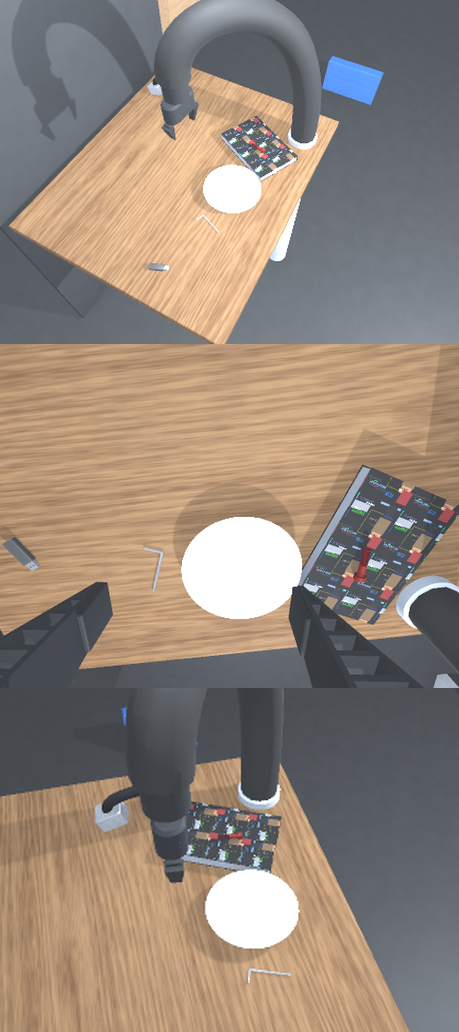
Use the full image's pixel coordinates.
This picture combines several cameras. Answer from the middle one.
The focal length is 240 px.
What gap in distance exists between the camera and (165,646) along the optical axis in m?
0.410

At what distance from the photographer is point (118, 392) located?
0.269 metres

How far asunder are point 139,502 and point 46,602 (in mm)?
224

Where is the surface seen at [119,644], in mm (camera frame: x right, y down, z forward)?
(-182, 213, 404)

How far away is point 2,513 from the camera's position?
315 mm

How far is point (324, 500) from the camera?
12.72 inches

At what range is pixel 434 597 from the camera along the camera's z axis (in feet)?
1.140

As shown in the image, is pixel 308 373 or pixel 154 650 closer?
pixel 308 373

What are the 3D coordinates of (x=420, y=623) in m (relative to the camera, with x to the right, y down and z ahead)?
(0.274, 0.153, 0.350)

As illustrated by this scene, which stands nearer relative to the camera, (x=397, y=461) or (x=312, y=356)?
(x=312, y=356)

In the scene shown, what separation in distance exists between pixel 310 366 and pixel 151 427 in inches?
7.39

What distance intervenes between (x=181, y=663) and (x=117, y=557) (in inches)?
61.36

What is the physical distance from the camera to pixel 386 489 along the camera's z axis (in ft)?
0.978

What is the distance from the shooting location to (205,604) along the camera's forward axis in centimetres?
35.7

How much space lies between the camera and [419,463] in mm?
309

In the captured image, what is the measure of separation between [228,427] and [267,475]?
0.074 metres

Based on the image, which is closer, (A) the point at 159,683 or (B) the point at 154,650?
(B) the point at 154,650
